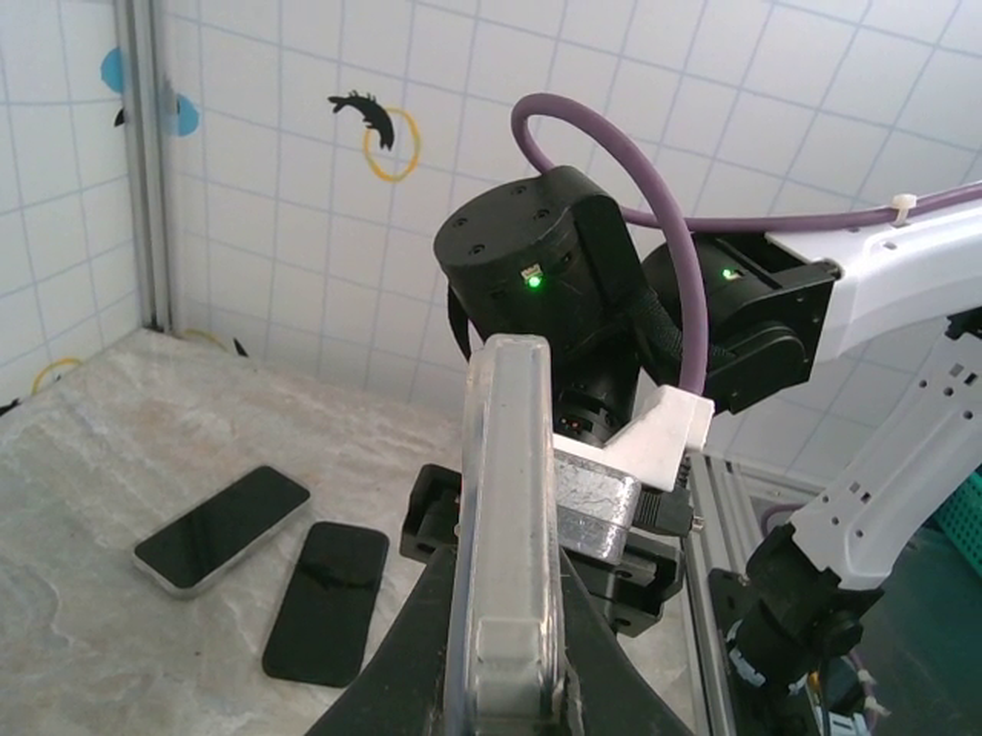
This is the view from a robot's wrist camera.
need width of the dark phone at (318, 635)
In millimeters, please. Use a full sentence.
The dark phone at (318, 635) is approximately 72 millimeters in width.
